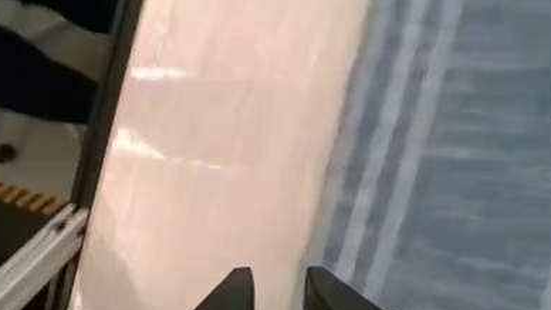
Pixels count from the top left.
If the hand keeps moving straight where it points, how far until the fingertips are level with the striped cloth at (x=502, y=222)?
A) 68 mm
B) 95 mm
B)
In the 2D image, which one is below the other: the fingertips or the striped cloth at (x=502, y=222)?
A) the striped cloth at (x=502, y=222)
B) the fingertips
B)
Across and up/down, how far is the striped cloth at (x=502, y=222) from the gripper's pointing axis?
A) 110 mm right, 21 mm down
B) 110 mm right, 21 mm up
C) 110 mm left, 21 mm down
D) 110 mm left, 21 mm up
A)
